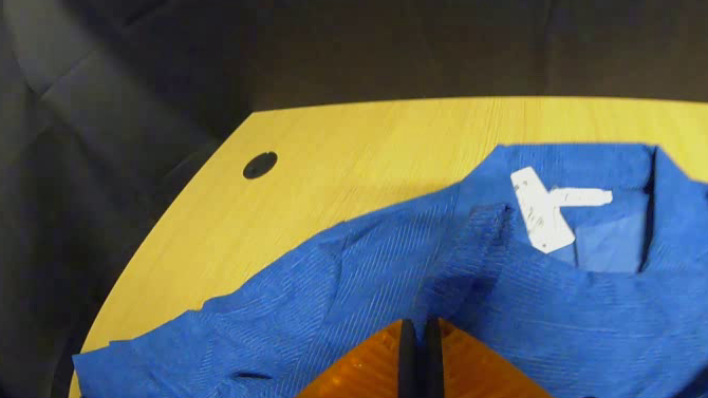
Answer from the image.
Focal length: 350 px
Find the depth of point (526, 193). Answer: 9.8 inches
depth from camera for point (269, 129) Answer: 19.7 inches
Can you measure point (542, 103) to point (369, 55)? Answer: 8.5 inches
